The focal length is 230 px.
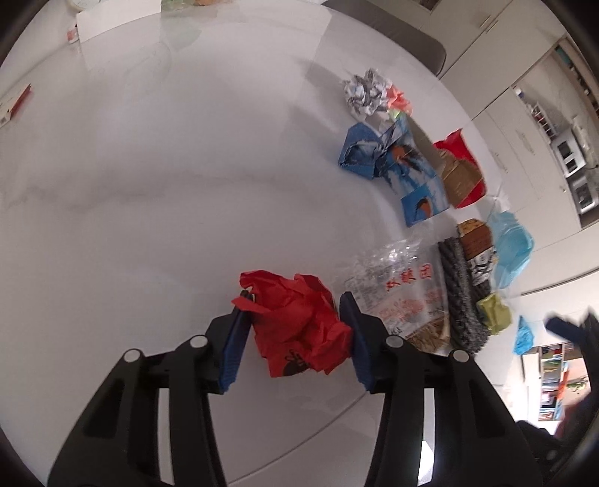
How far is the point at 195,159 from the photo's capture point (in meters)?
0.154

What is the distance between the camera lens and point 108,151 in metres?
0.134

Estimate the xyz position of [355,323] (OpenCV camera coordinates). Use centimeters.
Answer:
(2.5, 3.4, 9.0)

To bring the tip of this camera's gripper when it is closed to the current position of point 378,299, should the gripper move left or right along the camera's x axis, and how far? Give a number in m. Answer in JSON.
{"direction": "right", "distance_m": 0.059}

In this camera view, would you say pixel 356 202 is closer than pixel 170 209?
No

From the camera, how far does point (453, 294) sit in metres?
0.166

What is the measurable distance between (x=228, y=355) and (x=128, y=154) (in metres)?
0.169

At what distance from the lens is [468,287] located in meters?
0.175

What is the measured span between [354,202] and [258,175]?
0.264 ft

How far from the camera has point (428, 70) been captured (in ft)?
1.435

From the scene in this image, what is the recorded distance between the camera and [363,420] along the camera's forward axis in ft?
0.429

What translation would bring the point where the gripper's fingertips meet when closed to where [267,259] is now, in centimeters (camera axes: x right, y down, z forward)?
(-1.8, -2.4, 1.8)

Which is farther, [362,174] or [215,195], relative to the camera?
[362,174]

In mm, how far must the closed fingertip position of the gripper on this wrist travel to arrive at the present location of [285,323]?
34

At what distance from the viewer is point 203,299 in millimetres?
129

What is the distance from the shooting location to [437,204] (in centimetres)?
16.4

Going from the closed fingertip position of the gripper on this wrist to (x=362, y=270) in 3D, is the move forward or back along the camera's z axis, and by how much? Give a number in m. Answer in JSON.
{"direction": "forward", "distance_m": 0.034}

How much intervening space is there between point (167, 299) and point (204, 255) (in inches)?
1.44

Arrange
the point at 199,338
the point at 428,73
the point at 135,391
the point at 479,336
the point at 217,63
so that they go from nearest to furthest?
1. the point at 135,391
2. the point at 199,338
3. the point at 479,336
4. the point at 217,63
5. the point at 428,73

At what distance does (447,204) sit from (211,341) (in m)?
0.187

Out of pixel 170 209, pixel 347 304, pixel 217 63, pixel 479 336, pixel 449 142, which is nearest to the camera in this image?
pixel 347 304

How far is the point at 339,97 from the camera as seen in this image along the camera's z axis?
23.0 cm

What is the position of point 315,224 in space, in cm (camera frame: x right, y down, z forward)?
(1.4, -1.4, 16.7)

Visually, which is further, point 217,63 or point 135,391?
point 217,63

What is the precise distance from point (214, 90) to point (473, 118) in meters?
1.915

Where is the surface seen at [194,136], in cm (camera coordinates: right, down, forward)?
(-8.2, -8.6, 16.0)

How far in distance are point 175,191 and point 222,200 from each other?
36 millimetres
